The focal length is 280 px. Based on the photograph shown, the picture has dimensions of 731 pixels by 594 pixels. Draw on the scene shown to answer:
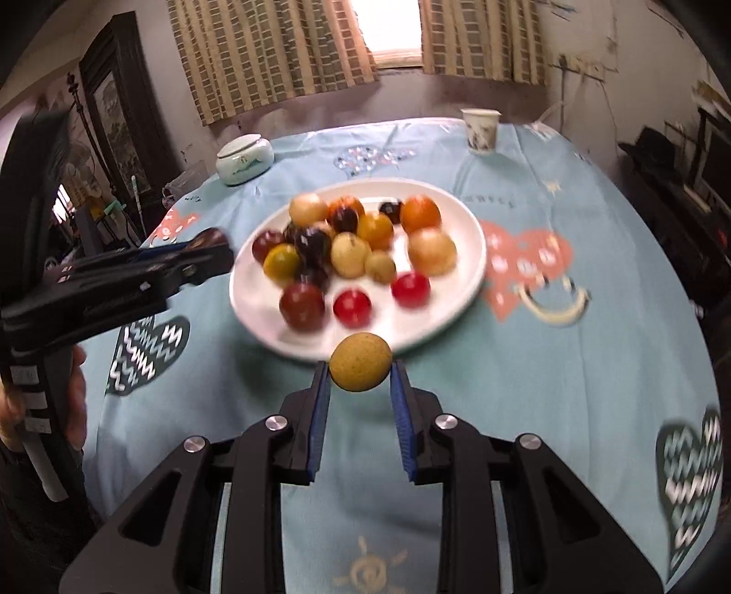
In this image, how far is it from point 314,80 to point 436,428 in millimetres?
1129

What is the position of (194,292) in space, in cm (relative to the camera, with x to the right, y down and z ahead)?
(-21.9, -0.9, 32.0)

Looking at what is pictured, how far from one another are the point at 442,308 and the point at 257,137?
0.557 m

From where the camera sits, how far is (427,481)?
0.214ft

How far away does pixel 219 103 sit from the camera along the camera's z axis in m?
0.959

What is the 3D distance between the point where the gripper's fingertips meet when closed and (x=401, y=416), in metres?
0.041

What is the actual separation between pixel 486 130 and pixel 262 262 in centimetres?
43.4

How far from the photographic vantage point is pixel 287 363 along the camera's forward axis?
0.756 feet

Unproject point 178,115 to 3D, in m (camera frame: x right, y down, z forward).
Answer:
(-1.054, -1.051, 1.093)

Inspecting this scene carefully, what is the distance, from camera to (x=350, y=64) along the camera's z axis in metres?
0.779

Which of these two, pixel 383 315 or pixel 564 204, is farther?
pixel 564 204

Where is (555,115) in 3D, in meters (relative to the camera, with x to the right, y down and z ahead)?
(0.768, -0.727, 0.731)

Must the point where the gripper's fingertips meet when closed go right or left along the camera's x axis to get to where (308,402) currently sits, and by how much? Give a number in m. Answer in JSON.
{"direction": "left", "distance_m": 0.019}

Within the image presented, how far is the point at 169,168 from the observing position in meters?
1.290

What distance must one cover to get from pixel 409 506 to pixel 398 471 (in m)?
0.026

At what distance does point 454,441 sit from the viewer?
0.222 ft

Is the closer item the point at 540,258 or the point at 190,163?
the point at 540,258

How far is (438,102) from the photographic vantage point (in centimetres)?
89.8

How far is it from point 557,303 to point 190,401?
1.153 feet

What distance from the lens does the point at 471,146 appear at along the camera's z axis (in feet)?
1.448

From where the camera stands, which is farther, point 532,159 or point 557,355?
point 532,159

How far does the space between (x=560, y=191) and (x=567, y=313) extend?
0.743ft

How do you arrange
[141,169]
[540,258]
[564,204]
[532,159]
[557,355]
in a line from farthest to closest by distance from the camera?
[141,169] > [532,159] > [564,204] > [540,258] > [557,355]

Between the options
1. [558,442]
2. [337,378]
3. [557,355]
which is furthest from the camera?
[557,355]

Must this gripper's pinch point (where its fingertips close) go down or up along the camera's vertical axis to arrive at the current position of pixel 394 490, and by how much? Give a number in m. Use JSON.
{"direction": "down", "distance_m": 0.087}

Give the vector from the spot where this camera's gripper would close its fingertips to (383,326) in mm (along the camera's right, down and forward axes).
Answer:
(16, -14, 102)

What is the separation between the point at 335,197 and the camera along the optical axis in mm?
353
